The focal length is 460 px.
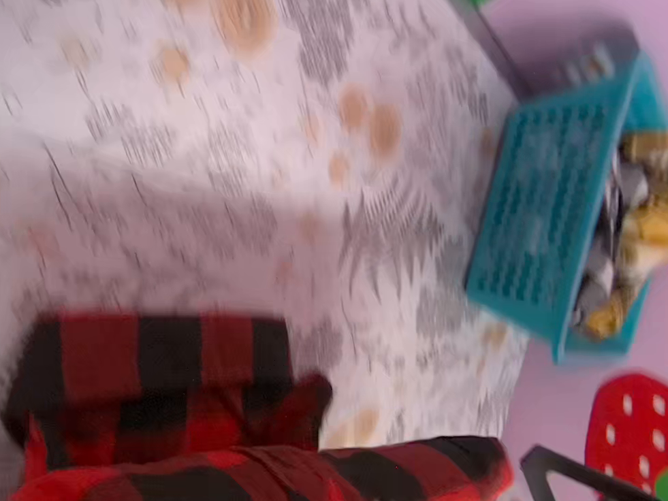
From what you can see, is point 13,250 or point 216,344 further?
point 216,344

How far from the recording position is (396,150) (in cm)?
37.3

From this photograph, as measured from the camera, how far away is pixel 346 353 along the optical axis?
37.3cm

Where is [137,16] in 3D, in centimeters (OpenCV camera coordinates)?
(-9.0, -9.9, 19.9)

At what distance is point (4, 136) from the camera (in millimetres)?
165

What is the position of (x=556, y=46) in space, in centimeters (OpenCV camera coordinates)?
(20.8, -18.2, 49.0)

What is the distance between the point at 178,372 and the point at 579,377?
65.6 centimetres

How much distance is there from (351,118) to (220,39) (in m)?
0.115

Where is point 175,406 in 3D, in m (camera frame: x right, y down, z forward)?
(-0.084, 0.077, 0.227)

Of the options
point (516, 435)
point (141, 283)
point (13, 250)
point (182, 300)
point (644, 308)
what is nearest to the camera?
point (13, 250)

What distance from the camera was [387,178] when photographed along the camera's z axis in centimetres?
37.0

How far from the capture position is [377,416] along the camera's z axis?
16.89 inches

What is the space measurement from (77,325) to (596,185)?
15.96 inches

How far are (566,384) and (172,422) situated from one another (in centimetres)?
65.3

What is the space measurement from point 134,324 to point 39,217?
65mm

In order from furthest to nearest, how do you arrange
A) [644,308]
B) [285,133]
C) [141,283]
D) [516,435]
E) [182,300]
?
[516,435]
[644,308]
[285,133]
[182,300]
[141,283]

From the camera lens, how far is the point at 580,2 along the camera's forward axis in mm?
430

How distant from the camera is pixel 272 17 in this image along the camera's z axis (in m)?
0.257

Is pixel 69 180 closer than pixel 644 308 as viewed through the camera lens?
Yes

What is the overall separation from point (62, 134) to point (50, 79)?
21 millimetres

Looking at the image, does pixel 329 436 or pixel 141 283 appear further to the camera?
pixel 329 436

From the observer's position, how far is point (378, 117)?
347mm

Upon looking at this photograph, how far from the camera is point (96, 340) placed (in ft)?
0.646
